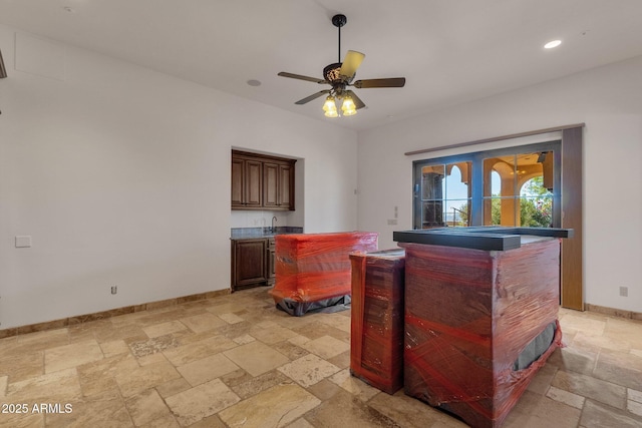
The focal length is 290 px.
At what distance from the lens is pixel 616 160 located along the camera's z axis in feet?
12.0

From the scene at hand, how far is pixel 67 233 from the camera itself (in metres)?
3.36

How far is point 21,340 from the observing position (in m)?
2.95

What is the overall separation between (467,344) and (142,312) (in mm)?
3856

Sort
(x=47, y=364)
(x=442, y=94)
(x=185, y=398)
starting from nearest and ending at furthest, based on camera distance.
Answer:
1. (x=185, y=398)
2. (x=47, y=364)
3. (x=442, y=94)

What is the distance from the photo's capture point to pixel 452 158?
5.23 meters

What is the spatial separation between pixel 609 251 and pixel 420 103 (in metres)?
3.36

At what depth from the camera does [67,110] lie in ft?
11.0

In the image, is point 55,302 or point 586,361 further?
point 55,302

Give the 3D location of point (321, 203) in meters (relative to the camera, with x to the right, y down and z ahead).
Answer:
(0.01, -0.21, 6.09)

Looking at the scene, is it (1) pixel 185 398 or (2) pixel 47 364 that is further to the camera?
(2) pixel 47 364

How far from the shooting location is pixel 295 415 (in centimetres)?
184

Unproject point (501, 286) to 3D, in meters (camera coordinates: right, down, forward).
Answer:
(1.06, 0.43, 1.72)

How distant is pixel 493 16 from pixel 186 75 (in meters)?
3.79

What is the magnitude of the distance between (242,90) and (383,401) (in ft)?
14.6

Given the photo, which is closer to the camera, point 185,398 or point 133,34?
point 185,398

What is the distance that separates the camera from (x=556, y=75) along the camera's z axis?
402cm

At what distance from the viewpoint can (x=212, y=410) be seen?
1.89 meters

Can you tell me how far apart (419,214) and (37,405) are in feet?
18.1

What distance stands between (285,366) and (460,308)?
1511 millimetres

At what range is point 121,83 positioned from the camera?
370 centimetres

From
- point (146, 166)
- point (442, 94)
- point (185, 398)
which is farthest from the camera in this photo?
point (442, 94)

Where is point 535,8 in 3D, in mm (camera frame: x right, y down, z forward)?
(1990, -1911, 2709)
